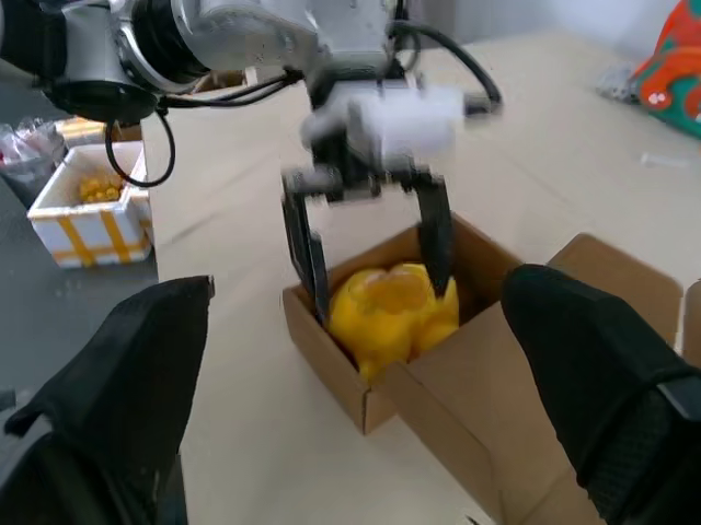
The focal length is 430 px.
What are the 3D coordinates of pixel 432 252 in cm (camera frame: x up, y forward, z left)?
(0.4, 26.1, -5.5)

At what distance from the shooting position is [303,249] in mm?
242

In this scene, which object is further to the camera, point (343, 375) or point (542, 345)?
point (343, 375)

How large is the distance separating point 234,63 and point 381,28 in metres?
0.096

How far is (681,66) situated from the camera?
554 mm

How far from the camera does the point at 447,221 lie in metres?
0.250

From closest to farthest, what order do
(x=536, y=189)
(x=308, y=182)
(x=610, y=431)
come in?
(x=610, y=431) < (x=308, y=182) < (x=536, y=189)

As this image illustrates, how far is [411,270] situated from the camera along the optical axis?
288mm

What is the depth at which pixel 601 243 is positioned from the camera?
0.239 meters

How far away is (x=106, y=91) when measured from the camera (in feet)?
0.944

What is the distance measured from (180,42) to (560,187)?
410mm

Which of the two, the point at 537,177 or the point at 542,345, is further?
the point at 537,177

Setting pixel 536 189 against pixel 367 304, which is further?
pixel 536 189

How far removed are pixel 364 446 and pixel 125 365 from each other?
0.239 m

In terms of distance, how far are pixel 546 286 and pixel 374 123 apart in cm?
13.0

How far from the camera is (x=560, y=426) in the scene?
7.8 cm

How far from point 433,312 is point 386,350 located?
4.1cm

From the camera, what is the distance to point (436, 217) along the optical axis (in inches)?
9.90

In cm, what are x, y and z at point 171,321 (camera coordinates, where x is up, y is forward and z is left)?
(-1.1, 7.6, 3.0)

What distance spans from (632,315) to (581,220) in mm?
417

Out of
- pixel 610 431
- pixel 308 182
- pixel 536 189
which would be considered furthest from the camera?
pixel 536 189

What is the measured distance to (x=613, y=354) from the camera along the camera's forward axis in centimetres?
6.3

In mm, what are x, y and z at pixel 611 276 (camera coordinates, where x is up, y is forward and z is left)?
(-10, 231, -147)
